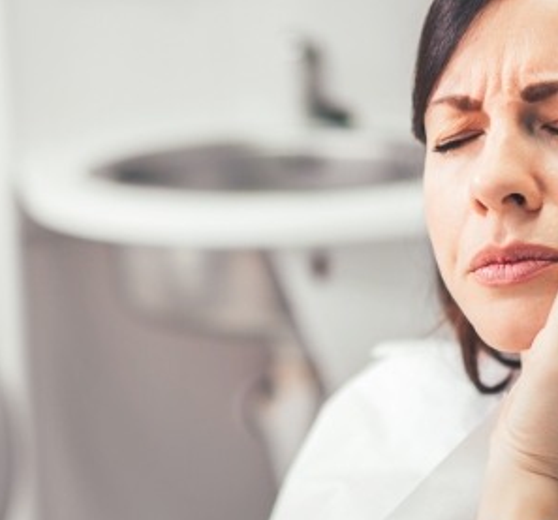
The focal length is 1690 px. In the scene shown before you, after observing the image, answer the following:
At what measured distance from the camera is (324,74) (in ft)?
8.62

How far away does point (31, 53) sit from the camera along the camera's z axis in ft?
7.87

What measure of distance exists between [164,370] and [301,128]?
456 mm

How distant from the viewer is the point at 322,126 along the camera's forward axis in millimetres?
2508

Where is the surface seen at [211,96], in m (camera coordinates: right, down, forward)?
(-0.10, -0.25, 2.59)

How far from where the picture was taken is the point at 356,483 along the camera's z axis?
1.34 metres

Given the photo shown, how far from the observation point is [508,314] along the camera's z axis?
113 centimetres

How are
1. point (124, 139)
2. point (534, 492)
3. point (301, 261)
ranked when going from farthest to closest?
point (124, 139) → point (301, 261) → point (534, 492)

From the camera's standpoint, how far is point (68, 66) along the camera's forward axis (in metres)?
2.44

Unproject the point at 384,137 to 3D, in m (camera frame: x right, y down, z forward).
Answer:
(0.15, -0.18, 2.44)

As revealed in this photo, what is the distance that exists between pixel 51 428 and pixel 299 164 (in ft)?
1.80

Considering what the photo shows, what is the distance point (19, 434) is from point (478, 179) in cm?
135

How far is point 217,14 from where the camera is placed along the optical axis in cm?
257

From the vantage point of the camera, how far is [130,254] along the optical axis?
85.7 inches

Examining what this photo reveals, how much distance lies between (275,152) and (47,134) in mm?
324

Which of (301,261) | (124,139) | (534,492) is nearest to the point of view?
(534,492)

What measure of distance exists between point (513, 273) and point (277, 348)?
1.13 m

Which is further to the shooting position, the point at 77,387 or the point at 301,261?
the point at 77,387

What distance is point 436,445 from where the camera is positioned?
134 cm

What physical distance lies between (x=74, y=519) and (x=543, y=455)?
164 cm

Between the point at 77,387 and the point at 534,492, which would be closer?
the point at 534,492

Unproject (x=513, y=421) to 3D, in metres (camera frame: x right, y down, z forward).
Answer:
(0.15, 0.10, 1.09)

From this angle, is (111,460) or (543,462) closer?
(543,462)
